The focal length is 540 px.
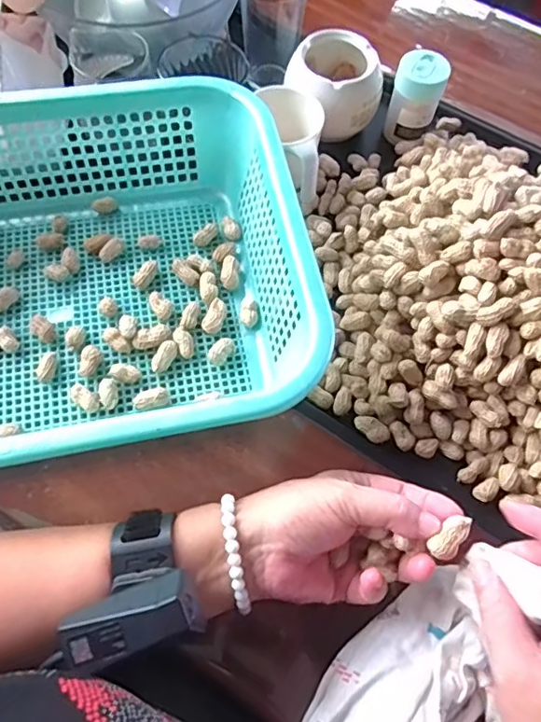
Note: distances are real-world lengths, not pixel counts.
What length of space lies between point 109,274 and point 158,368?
0.342ft

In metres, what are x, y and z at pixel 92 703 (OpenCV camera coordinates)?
(-0.072, 0.138, 0.220)

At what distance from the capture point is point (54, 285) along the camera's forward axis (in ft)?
1.518

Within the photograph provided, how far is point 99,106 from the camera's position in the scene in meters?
0.445

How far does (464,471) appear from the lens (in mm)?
421

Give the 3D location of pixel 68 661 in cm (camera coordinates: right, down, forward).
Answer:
(-10.0, 14.9, 27.0)

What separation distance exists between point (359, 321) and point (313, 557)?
21.0cm

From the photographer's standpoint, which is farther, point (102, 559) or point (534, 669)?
point (102, 559)

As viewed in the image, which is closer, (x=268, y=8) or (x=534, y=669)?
(x=534, y=669)

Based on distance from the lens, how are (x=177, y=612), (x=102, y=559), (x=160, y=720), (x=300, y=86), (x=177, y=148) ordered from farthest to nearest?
(x=300, y=86) → (x=177, y=148) → (x=102, y=559) → (x=177, y=612) → (x=160, y=720)

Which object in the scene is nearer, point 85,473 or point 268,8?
point 85,473

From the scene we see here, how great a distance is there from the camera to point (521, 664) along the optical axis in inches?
10.24

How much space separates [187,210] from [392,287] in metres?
0.207

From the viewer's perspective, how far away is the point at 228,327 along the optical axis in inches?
17.99

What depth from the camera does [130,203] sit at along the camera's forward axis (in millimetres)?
508

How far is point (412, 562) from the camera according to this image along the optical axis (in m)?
0.313

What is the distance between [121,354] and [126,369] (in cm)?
2.6

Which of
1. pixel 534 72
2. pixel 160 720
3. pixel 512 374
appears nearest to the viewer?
pixel 160 720

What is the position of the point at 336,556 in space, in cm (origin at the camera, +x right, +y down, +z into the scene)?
(4.1, 12.1, 33.8)

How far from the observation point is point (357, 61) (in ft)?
1.910

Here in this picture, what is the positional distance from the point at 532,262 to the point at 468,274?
1.75 inches

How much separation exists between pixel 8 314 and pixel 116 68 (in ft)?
0.839

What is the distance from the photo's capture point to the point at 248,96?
17.34 inches
